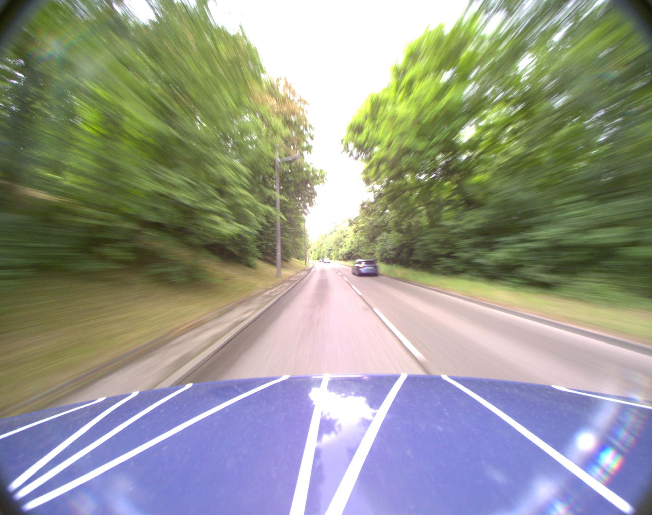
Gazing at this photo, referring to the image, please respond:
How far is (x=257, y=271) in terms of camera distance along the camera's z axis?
16.7 meters

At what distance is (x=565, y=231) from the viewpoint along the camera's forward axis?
6.41 meters

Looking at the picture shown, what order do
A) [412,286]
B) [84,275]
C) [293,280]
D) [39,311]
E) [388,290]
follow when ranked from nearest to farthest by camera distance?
1. [39,311]
2. [84,275]
3. [388,290]
4. [412,286]
5. [293,280]

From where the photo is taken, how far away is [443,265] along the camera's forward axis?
38.4 feet

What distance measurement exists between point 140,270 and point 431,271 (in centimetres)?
1429

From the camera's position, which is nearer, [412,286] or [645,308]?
[645,308]

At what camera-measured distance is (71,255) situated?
19.9 ft

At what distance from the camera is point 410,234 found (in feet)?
62.6

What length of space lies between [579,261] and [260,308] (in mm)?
9276

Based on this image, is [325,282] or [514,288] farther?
[325,282]

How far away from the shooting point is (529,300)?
21.3 feet

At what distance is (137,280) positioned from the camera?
22.0ft

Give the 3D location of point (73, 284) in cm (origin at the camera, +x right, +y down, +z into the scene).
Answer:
(-564, 53, 508)

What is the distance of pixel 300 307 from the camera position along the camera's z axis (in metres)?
8.04

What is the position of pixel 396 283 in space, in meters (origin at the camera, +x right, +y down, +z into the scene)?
(4.33, 1.44, 14.45)

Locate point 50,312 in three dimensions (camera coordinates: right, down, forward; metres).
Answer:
(-4.95, 0.94, 4.09)

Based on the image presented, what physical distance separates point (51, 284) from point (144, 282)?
6.72 ft

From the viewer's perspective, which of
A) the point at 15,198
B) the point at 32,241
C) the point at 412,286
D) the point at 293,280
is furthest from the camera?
the point at 293,280

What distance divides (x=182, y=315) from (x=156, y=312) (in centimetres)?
56

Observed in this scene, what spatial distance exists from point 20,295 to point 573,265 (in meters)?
12.4

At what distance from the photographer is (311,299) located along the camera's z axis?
381 inches

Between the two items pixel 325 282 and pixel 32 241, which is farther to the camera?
pixel 325 282

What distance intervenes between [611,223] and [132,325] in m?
10.9
